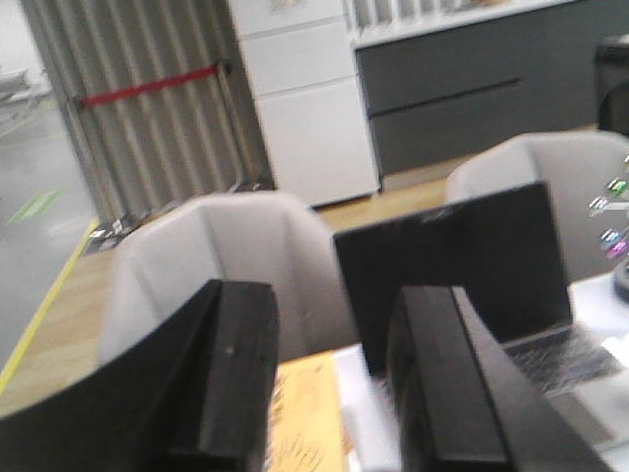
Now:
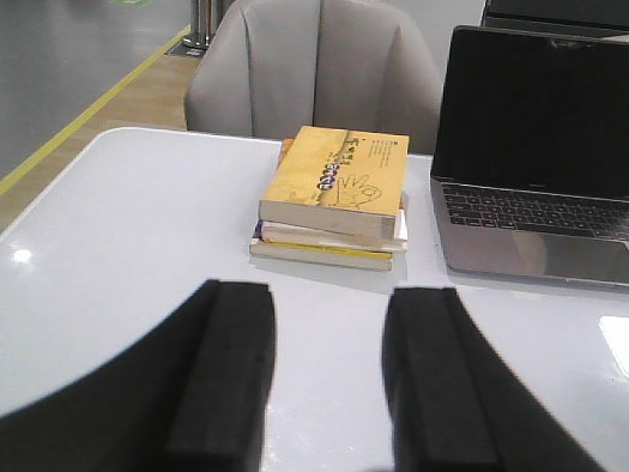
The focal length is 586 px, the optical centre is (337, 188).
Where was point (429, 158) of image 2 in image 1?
[359, 348]
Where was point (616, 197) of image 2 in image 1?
[545, 329]
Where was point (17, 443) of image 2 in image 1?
on the gripper
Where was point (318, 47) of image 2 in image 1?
[217, 258]
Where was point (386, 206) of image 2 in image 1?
[331, 470]
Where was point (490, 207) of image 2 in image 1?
hidden
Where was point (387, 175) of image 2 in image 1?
[321, 423]
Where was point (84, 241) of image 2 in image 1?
out of view
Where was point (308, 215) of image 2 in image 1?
out of view
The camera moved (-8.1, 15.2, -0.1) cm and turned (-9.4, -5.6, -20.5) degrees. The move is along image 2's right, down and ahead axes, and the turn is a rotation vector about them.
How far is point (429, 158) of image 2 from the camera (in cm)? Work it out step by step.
Same point in image 1: (359, 348)
Lens distortion: small
With the camera's turn undone = (359, 348) rotated by (9.4, 5.6, 20.5) degrees = (375, 258)
Parallax in y = 258 - 158 = 100 px
Pixels from centre = 258 - 188 = 70 px
Depth = (focal length * move down - pixels from centre * move ahead) / parallax = (586 * 15.2 - 70 * (-0.1)) / 100 = (8907.2 - (-7)) / 100 = 8914.2 / 100 = 89.1 cm
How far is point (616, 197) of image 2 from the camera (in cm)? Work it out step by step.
Same point in image 1: (545, 329)
Lens distortion: small
With the camera's turn undone = (545, 329) rotated by (9.4, 5.6, 20.5) degrees = (555, 309)
Parallax in y = 309 - 197 = 112 px
Pixels from centre = 309 - 188 = 121 px
Depth = (focal length * move down - pixels from centre * move ahead) / parallax = (586 * 15.2 - 121 * (-0.1)) / 112 = (8907.2 - (-12.1)) / 112 = 8919.3 / 112 = 79.6 cm
